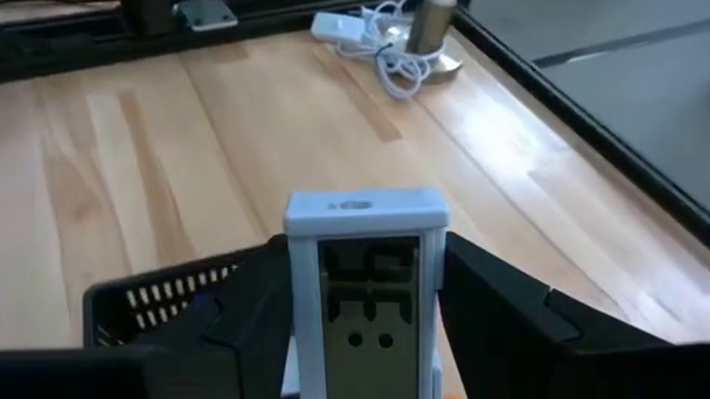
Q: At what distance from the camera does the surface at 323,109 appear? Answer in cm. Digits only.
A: 44.5
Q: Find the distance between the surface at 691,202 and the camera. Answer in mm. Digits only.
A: 422
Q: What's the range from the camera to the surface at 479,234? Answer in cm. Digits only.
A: 38.0
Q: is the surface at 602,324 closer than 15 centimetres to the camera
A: Yes.
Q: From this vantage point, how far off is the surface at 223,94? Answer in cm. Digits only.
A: 43.7
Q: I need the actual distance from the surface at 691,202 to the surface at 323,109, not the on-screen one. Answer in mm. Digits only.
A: 354
